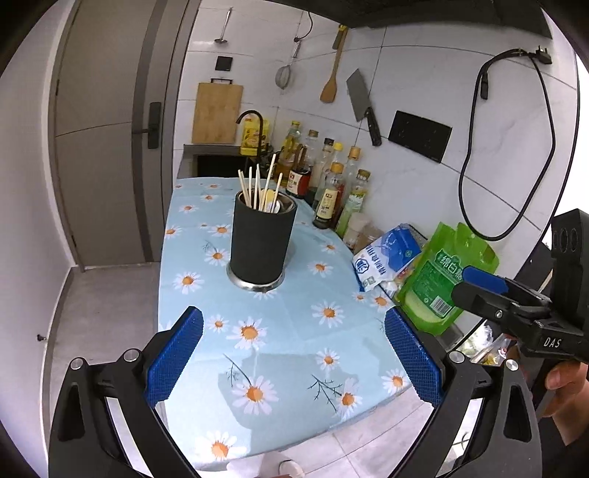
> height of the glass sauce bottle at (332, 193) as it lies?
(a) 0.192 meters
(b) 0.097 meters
a
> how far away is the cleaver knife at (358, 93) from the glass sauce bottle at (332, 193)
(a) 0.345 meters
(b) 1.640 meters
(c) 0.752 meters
a
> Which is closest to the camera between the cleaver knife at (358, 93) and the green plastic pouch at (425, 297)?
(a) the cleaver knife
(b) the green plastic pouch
b
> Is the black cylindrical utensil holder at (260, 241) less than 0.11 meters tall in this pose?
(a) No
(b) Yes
a
